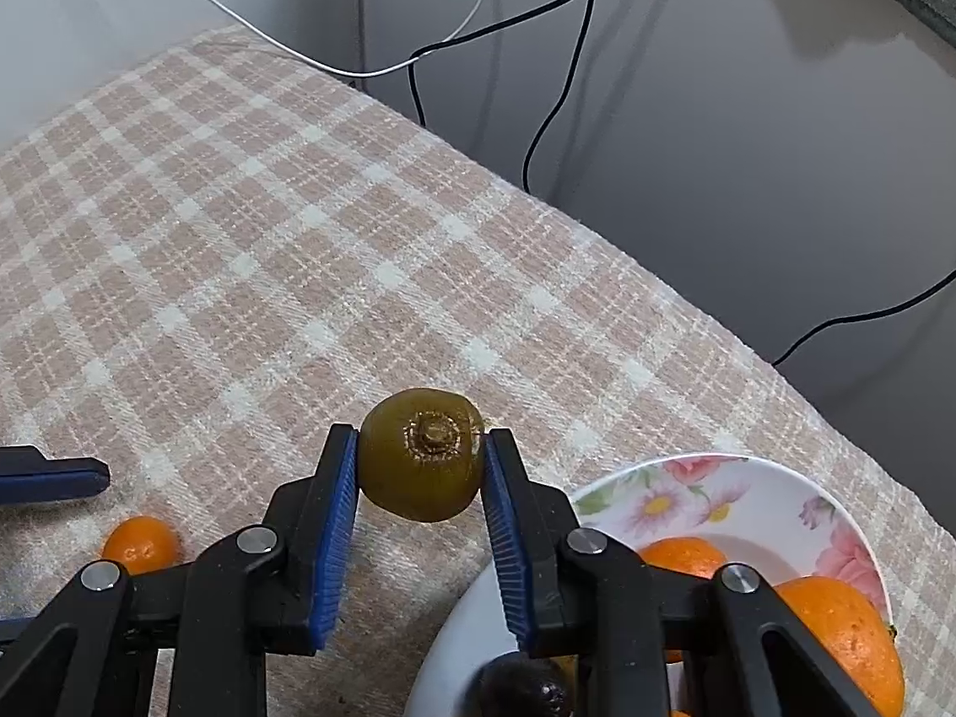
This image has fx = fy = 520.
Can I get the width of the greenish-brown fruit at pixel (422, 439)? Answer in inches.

1.1 inches

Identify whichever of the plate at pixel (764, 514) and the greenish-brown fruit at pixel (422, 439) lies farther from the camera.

the plate

